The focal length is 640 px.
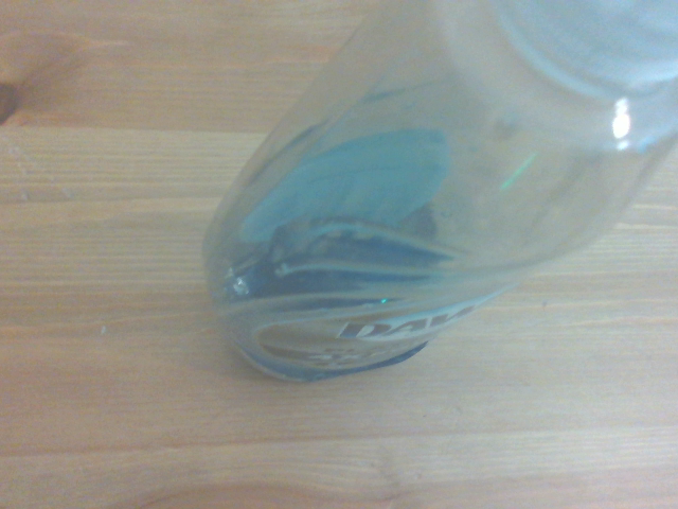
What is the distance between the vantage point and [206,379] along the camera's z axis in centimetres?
27.6

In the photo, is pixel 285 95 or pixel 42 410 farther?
pixel 285 95

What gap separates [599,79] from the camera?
34.3 centimetres

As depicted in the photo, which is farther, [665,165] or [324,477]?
[665,165]

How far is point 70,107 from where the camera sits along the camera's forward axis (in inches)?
11.62

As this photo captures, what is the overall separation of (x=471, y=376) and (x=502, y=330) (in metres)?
0.027

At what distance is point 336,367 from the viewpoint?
0.283 metres

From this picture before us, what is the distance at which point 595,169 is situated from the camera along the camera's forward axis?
33.1 centimetres

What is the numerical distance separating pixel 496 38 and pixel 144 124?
186 millimetres

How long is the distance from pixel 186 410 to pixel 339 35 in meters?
0.196

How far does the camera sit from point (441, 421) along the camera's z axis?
28.5cm

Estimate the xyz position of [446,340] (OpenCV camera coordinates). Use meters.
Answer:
(0.051, 0.036, 0.295)

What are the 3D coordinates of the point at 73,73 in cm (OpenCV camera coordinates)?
(-12.1, -8.7, 29.9)

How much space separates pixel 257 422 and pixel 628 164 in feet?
0.742

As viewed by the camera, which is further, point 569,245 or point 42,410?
point 569,245

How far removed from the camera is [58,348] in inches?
10.66

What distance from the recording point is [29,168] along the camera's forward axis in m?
0.286
